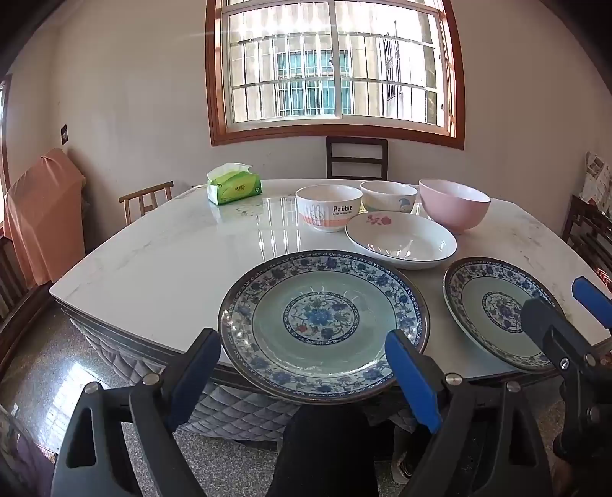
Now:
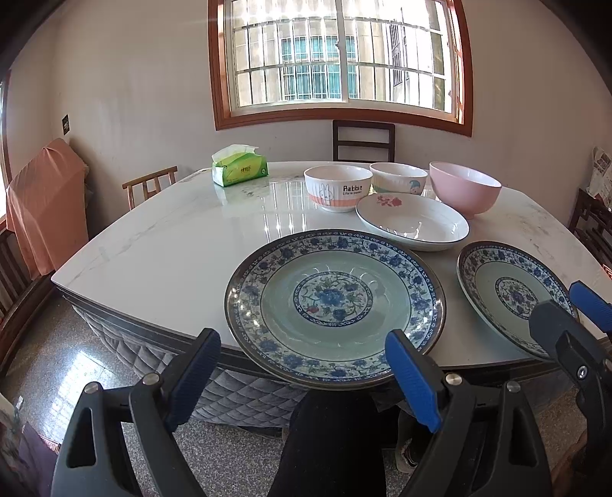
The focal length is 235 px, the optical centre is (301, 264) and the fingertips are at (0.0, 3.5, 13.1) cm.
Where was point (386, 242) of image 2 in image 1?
[373, 262]
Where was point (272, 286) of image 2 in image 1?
[263, 306]
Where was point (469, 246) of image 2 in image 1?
[456, 262]
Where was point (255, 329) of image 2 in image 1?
[246, 348]
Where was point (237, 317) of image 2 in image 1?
[230, 336]
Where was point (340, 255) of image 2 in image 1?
[329, 276]
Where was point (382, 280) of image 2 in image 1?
[369, 299]
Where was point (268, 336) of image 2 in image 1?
[259, 354]
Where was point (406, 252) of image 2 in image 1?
[393, 272]
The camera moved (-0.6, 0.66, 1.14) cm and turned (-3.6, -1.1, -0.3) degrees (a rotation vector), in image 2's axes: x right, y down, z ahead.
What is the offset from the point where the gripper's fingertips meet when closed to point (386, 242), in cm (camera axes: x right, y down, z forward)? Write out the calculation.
In image 1: (373, 262)
Lens distortion: small
Without the rotation = (373, 262) rotated by (3.6, 1.1, 0.3) degrees = (378, 248)
Shift in x = 378 − 386 = -8 px, too small to triangulate
Depth ≈ 25.7 cm
Right of the camera ≈ 9.7 cm
Down from the camera ≈ -2.5 cm
Offset = (right, down, depth) − fingertips = (9.7, -2.5, 25.7) − (0.0, 3.5, 13.1) = (9.7, -6.0, 12.6) cm
Is that point where the fingertips would close? no
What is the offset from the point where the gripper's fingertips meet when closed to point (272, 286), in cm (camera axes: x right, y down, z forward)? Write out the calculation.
In image 1: (263, 306)
Lens distortion: small
Without the rotation = (263, 306) rotated by (3.6, 1.1, 0.3) degrees = (268, 291)
Shift in y = 291 − 286 = 5 px, too small to triangulate
Depth ≈ 23.0 cm
Right of the camera = (x − centre x) × depth ÷ focal length = (272 − 301) × 23.0 ÷ 235 = -2.8 cm
Down from the camera = (y − centre y) × depth ÷ focal length = (286 − 264) × 23.0 ÷ 235 = 2.2 cm
Offset = (right, down, depth) − fingertips = (-2.8, 2.2, 23.0) − (0.0, 3.5, 13.1) = (-2.8, -1.3, 9.9) cm
Is that point where the fingertips would close? no
